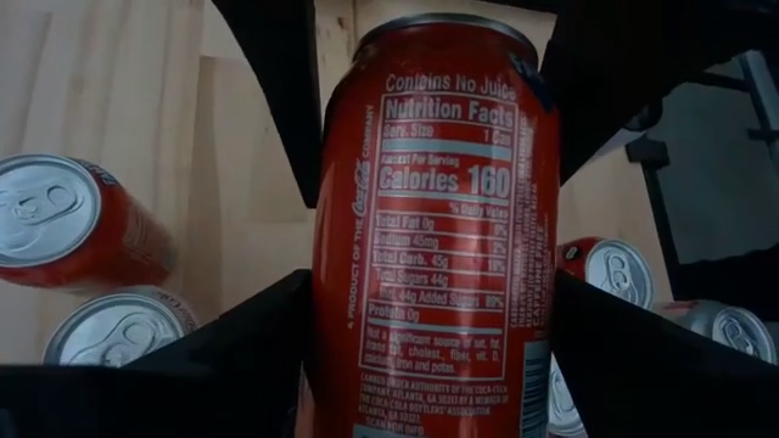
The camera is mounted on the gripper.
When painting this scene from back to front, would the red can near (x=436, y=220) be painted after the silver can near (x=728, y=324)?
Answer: yes
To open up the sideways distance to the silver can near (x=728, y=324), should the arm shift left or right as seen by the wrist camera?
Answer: left
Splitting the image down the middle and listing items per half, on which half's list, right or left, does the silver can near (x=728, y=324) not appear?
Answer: left
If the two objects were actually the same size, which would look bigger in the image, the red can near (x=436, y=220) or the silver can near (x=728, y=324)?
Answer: the red can
